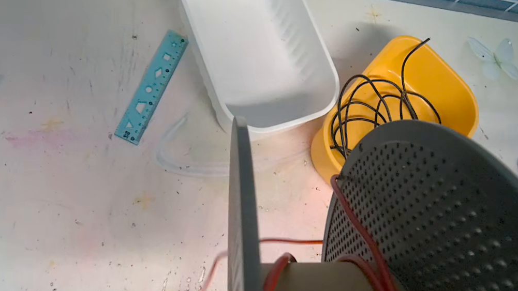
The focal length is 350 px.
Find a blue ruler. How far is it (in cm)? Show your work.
Pixel: (171, 50)
Opposite edges: (125, 139), (180, 35)
Size in pixels = √((180 − 125)² + (139 − 35)²) = 118 px
Real size ≈ 15.6 cm
Distance from the camera = focal length × real size ÷ size in pixels = 350 × 15.6 ÷ 118 = 46.3 cm
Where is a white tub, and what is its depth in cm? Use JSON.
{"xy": [267, 70], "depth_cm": 49.9}
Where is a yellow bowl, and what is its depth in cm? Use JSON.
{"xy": [429, 76], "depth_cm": 52.5}
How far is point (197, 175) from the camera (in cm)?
43.5
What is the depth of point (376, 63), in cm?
49.4
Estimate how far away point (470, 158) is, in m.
0.097
